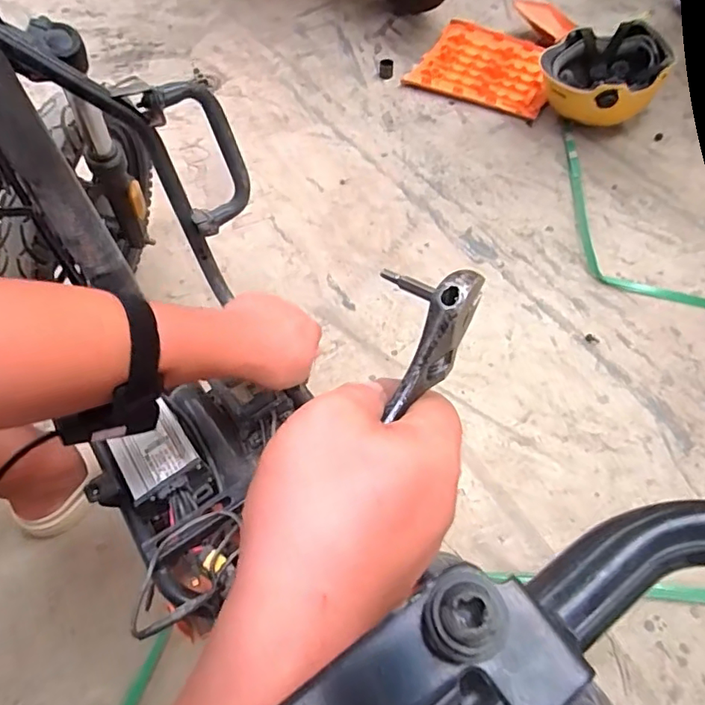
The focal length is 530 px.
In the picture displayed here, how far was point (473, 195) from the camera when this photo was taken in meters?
1.096

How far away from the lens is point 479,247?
1.021m

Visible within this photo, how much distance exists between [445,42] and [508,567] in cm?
123.4

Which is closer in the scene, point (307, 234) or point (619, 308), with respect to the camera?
point (619, 308)

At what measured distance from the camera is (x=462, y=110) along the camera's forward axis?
4.059 feet

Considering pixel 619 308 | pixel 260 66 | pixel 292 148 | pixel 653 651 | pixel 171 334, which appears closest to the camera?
pixel 171 334

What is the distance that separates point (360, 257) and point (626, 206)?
553 millimetres

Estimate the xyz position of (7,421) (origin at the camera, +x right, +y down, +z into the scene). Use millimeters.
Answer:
(-205, 41, 315)

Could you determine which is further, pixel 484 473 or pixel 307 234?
pixel 307 234

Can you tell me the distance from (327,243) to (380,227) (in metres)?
0.107

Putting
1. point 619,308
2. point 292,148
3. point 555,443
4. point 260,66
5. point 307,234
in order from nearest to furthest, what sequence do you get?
point 555,443
point 619,308
point 307,234
point 292,148
point 260,66

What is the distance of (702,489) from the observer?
779 millimetres

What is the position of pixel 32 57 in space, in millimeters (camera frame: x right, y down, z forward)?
(-263, -243, 436)

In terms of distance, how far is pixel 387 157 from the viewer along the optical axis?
3.796 feet

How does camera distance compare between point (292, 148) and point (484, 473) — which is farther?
point (292, 148)

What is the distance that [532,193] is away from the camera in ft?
3.576

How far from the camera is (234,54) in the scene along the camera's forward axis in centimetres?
138.0

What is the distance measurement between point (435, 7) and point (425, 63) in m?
0.284

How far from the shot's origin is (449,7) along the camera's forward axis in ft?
4.798

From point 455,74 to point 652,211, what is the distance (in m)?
0.573

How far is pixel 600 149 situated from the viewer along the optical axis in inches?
44.87

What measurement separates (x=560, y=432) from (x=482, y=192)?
0.547m

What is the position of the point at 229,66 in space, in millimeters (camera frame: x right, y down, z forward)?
(-313, -728, 1351)
